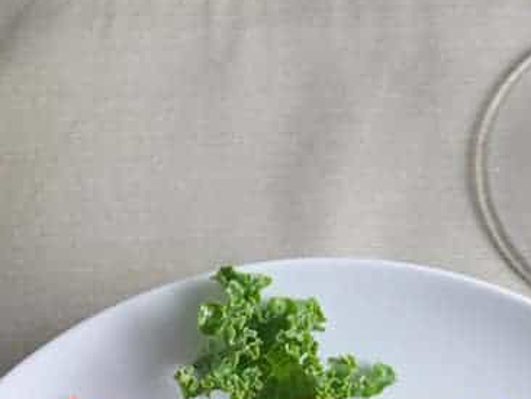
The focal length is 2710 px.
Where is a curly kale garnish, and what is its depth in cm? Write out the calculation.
Position in the image: (272, 350)
Endpoints: (200, 328), (392, 383)
Size in pixels = sqrt((392 - 200)**2 + (383 - 328)**2) = 200 px
Physical size ~ 4.3 cm
Depth = focal length * physical size / size in pixels = 2710 * 4.3 / 200 = 58.3 cm
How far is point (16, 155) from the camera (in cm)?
65.4
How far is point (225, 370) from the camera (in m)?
0.583
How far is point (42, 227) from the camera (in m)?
0.645
